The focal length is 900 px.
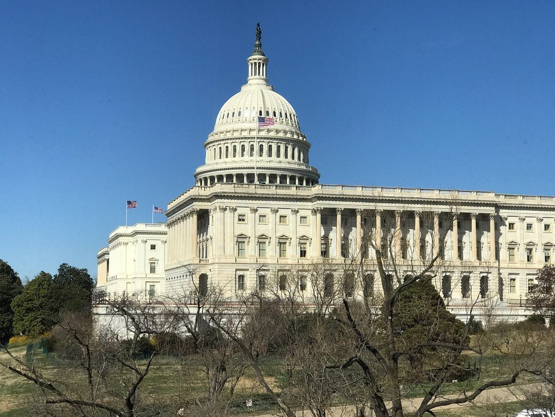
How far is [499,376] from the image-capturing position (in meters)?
51.6

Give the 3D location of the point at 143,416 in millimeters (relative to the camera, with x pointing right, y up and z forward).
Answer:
(-5395, -8393, 36250)

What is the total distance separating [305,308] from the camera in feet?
204

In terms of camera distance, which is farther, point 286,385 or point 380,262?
point 286,385

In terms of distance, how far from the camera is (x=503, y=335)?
5750 cm

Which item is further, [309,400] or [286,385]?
[286,385]

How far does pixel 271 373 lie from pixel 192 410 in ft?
71.6

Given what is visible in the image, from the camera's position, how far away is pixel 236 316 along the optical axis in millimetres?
67438

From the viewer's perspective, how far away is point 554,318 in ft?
242

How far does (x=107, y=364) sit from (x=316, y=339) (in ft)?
31.8

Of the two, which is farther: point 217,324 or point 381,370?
point 381,370

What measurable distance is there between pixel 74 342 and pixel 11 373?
370 inches

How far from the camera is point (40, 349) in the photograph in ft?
244

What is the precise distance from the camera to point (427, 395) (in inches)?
1019

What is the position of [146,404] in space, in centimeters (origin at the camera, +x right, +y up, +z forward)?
(-649, -969, 4453)

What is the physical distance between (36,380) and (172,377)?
27.3 meters

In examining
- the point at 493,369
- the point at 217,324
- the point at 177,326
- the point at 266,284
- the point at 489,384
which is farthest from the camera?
the point at 266,284

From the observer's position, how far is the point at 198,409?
31500 millimetres

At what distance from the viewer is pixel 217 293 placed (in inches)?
2921

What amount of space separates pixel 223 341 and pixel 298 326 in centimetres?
1620

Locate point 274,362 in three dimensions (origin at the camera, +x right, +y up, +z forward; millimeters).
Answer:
(-196, -10129, 58969)

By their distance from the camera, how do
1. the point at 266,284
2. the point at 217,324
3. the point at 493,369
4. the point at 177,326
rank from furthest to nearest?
the point at 266,284
the point at 177,326
the point at 493,369
the point at 217,324

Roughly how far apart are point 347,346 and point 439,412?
43.2 feet
